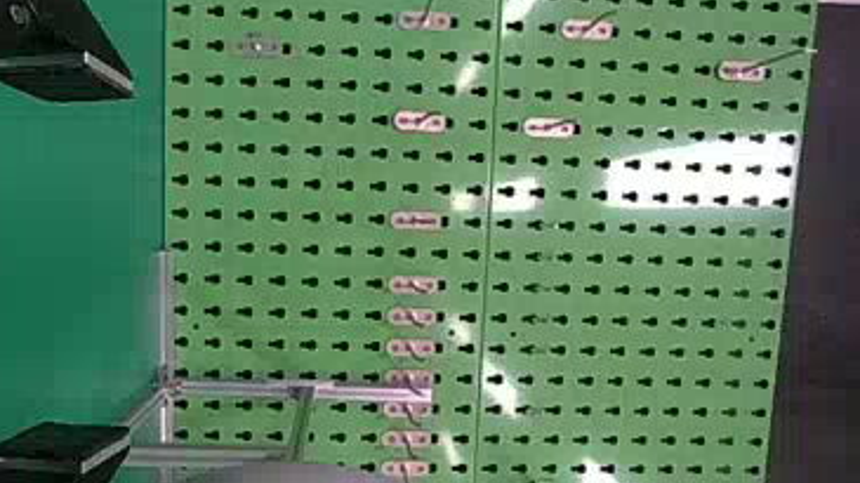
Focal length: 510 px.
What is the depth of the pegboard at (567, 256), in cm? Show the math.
Real span ≈ 97.0 cm
Opposite edges: (177, 256), (785, 256)
Span in pixels = 785 - 177 = 608 px
Depth = focal length · real span / span in pixels = 510 · 97.0 / 608 = 81.4 cm
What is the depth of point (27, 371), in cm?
44.7
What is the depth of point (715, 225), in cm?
80.9
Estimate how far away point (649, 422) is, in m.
0.83
